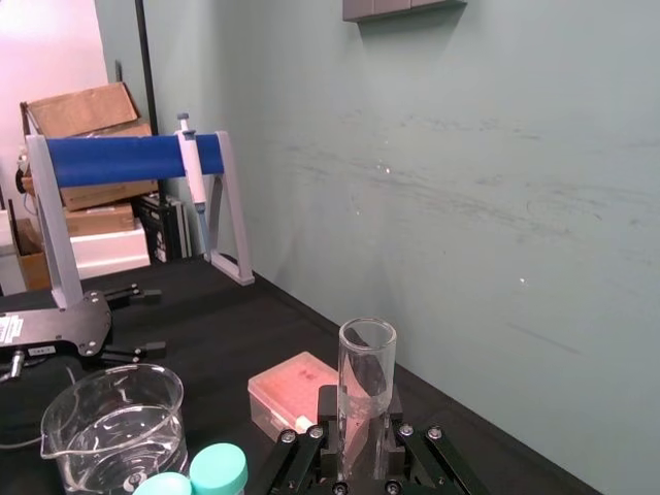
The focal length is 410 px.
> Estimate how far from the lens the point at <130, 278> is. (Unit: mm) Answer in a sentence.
The point at <130, 278> appears at a camera distance of 782 millimetres.
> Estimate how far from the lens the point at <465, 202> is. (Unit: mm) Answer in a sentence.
The point at <465, 202> appears at a camera distance of 734 millimetres.
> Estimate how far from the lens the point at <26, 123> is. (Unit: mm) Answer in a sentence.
The point at <26, 123> appears at a camera distance of 1641 millimetres.
